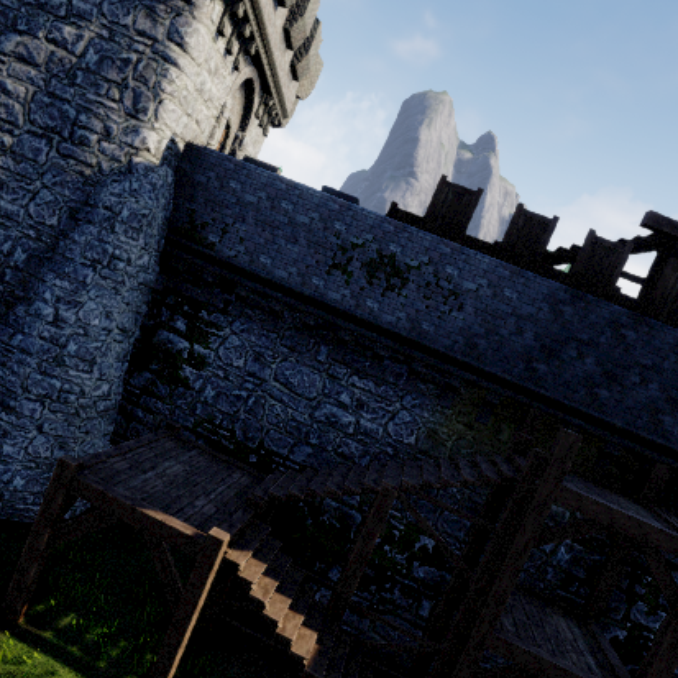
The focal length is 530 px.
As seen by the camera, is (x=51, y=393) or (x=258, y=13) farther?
(x=258, y=13)

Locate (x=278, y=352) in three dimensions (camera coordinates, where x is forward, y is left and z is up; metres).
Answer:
(14.08, 1.62, -0.37)

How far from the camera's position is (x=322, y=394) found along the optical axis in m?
13.9

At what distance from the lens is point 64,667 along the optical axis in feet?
29.4

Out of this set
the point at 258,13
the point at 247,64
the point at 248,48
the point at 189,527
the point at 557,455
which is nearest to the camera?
the point at 189,527

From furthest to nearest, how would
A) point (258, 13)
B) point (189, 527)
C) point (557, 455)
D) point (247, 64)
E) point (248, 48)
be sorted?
point (247, 64) → point (248, 48) → point (258, 13) → point (557, 455) → point (189, 527)

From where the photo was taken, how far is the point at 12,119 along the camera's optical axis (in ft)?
40.6

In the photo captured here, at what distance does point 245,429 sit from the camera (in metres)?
14.2

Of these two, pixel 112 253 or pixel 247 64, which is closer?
pixel 112 253

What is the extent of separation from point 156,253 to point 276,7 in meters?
8.02

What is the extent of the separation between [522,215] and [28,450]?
13.3m

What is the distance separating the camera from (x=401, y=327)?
1308cm

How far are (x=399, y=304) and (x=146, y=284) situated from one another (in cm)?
644

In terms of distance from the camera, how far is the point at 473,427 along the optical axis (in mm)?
13300

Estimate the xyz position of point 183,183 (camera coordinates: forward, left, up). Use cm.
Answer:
(1397, 413, 412)

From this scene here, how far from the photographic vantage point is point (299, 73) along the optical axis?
64.2 feet

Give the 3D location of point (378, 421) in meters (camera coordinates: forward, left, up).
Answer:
(13.67, -1.04, -2.15)

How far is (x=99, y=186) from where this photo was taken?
1244 centimetres

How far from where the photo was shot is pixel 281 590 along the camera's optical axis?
973 cm

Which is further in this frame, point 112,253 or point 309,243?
point 309,243

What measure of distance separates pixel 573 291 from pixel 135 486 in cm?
1046

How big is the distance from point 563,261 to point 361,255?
647 centimetres

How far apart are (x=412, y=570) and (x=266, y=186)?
34.9 ft
